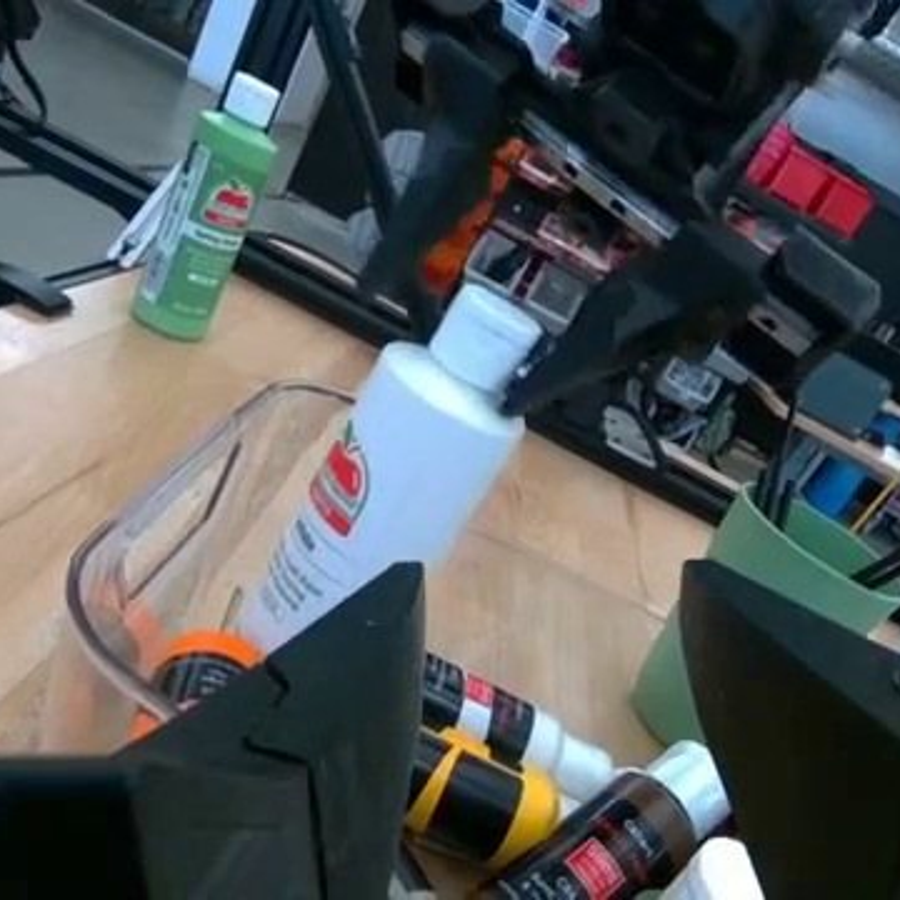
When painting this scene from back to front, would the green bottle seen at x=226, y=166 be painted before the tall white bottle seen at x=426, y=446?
yes

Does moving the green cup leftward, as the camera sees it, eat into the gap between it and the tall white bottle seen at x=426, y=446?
yes

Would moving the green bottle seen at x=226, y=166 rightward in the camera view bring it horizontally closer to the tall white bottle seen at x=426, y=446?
yes

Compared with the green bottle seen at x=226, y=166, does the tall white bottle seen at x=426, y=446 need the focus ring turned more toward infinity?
no

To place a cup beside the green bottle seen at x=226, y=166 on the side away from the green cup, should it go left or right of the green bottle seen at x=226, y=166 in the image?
left

